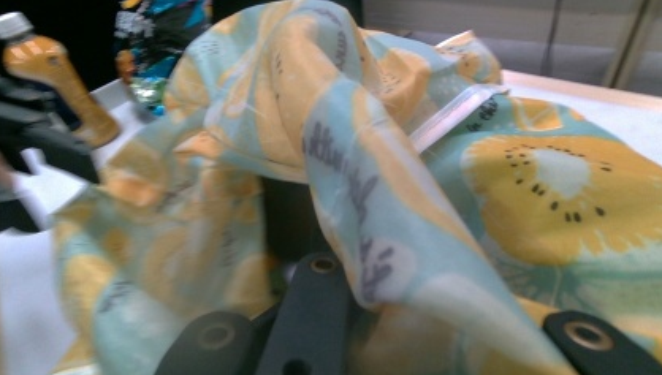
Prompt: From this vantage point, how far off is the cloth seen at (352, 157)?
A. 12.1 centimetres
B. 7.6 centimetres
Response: B.

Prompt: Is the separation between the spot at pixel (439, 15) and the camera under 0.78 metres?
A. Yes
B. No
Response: B.

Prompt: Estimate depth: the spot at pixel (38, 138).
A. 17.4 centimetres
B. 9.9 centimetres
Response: A.

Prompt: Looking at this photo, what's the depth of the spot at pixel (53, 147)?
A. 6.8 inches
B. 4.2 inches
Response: A.

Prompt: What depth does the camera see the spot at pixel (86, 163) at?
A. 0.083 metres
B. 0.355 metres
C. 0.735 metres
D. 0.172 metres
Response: D.

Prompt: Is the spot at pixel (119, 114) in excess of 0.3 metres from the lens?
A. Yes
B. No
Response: A.

